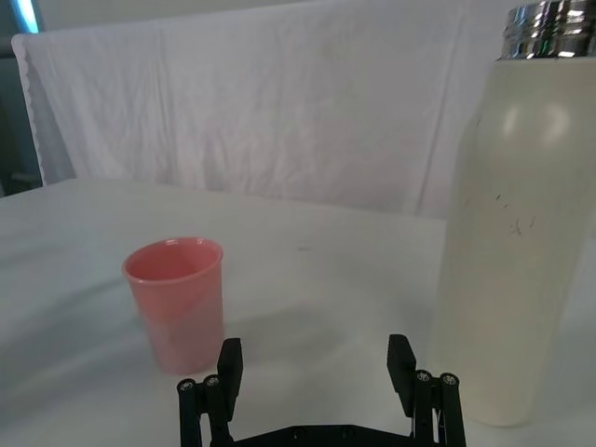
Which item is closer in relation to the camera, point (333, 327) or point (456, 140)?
point (333, 327)

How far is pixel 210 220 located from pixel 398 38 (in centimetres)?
38.4

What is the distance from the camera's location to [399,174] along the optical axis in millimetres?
603

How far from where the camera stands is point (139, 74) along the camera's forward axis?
30.11 inches

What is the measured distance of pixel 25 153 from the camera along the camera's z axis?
4.085 feet

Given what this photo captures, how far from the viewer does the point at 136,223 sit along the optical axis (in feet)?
1.812

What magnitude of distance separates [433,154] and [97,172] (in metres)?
0.811

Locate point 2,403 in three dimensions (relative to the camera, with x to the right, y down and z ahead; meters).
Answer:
(-0.206, 0.120, 0.250)

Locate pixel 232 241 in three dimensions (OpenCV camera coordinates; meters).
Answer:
(-0.092, 0.016, 0.483)

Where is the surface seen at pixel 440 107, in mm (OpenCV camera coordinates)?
(203, -180, 539)

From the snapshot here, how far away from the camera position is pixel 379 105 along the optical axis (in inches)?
22.69

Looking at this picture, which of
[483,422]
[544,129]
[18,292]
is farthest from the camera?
[18,292]

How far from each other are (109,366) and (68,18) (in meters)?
1.255

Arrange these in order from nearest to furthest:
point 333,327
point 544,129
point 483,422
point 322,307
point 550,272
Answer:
point 544,129
point 550,272
point 483,422
point 333,327
point 322,307

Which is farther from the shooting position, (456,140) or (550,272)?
(456,140)

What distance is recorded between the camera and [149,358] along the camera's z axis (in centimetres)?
28.7

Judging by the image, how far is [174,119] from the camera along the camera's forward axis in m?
0.765

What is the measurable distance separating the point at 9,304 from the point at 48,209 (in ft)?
1.090

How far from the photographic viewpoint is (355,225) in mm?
520

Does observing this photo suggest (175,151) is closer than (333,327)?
No

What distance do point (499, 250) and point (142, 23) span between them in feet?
2.674

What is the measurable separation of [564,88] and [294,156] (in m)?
0.546

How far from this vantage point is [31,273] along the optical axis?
422mm
